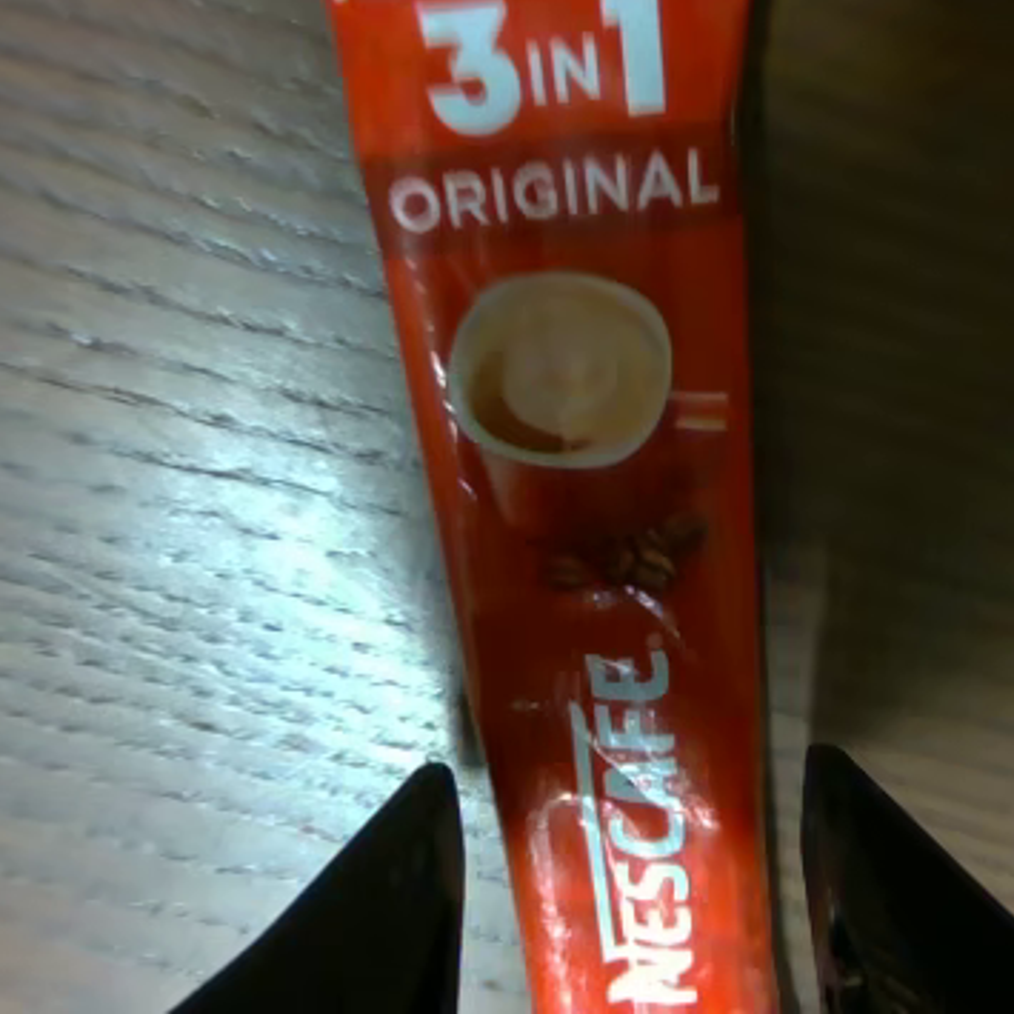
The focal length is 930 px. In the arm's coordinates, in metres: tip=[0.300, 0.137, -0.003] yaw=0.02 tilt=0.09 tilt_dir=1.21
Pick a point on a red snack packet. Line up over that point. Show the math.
Red snack packet: at (544, 95)
Spot straight below the gripper: (606, 836)
Gap right in the picture ≈ -0.005 m
Gap up in the picture ≈ 0.070 m
Picture right, in the arm's axes = (cos(yaw), sin(yaw)) = (cos(0.02), sin(0.02)) = (1.000, 0.020)
Picture up, in the arm's axes = (-sin(yaw), cos(yaw)) = (-0.020, 1.000)
Move = gap right × picture right + gap up × picture up = -0.005 × (1.000, 0.020) + 0.070 × (-0.020, 1.000) = (-0.006, 0.070) m
Target = tip + move = (0.300, 0.137) + (-0.006, 0.070) = (0.294, 0.207) m
Length of the move = √((-0.006)² + 0.070²) = 0.070 m
Lined up before moving (within 0.02 m)? 0.070 ≥ 0.02, so no
